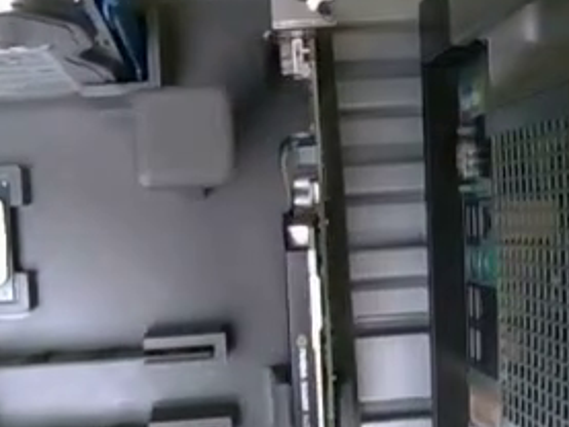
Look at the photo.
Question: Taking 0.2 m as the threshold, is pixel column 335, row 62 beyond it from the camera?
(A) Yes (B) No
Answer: (A) Yes

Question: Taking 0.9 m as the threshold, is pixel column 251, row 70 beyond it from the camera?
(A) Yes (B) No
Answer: (B) No

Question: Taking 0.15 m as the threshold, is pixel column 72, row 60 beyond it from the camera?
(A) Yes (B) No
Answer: (A) Yes

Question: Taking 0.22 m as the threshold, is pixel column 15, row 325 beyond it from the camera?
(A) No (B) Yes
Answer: (B) Yes

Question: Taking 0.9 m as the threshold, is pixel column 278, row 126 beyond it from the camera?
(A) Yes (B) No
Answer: (B) No

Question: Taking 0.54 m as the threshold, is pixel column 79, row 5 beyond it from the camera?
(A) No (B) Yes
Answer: (A) No

